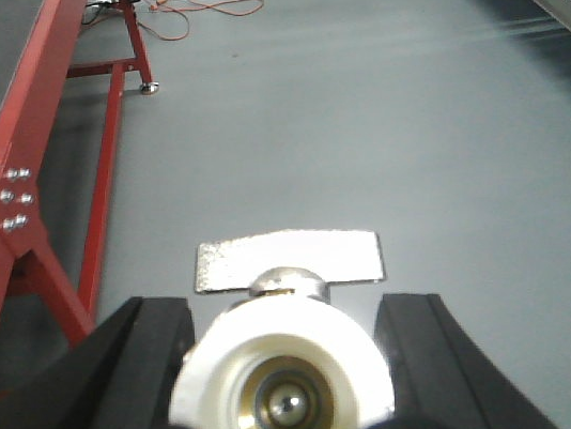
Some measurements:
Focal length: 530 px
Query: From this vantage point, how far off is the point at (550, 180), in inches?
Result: Looks like 67.0 in.
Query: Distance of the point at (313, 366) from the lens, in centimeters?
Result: 11.7 cm or so.
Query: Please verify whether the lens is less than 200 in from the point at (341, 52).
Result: yes
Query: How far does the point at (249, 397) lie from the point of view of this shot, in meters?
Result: 0.109 m.
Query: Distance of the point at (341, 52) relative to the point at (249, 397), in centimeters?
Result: They're about 225.1 cm apart.
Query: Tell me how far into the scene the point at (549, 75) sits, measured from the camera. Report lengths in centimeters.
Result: Somewhere near 207.8 cm.
